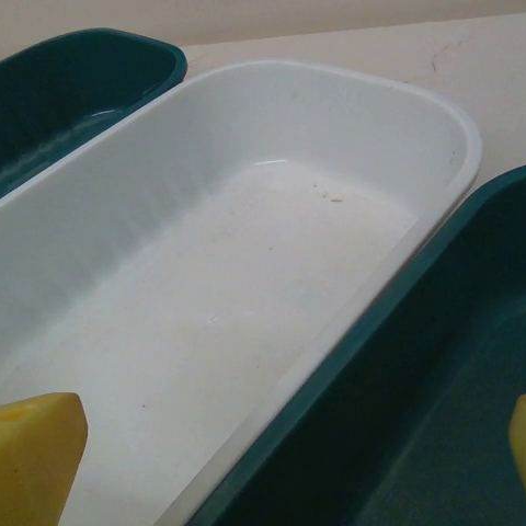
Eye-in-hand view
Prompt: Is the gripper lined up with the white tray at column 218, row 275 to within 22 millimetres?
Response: No

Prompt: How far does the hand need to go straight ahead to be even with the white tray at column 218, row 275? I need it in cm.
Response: 12.6 centimetres

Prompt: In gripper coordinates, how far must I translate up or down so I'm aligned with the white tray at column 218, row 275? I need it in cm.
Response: 3.3 centimetres down

